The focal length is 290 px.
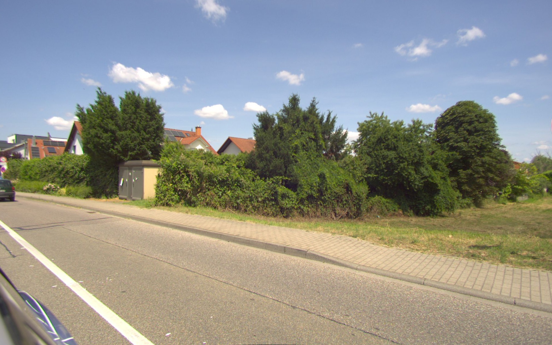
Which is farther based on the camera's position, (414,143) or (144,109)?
(414,143)

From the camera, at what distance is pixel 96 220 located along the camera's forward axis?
1026cm

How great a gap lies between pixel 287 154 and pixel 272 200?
2.94m

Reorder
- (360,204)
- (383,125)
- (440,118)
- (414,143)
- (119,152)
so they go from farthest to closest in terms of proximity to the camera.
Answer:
1. (440,118)
2. (383,125)
3. (414,143)
4. (360,204)
5. (119,152)

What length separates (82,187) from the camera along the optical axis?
20511 millimetres

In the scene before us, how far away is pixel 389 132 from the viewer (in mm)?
23709

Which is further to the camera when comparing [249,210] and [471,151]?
[471,151]

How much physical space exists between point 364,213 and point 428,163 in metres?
8.18

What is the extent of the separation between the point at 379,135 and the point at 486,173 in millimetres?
16652

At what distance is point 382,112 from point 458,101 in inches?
466

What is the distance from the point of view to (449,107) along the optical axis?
34924mm

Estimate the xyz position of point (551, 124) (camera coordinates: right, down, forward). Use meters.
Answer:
(4.37, -0.71, 4.48)

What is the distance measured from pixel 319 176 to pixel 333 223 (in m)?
3.01

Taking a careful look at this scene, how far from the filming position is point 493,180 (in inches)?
1512

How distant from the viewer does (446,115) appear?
113 feet

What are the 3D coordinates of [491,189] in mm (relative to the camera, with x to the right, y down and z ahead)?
(24101, 1864, 31468)

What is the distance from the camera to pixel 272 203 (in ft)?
52.5

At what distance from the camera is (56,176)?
24153 mm

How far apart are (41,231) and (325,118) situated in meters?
18.4

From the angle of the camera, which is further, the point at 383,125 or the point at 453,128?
the point at 453,128

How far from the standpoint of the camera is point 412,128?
93.5ft

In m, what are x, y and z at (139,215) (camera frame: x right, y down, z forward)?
(-4.87, 1.56, 10.60)

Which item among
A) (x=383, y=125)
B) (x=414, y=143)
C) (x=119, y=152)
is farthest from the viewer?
(x=383, y=125)
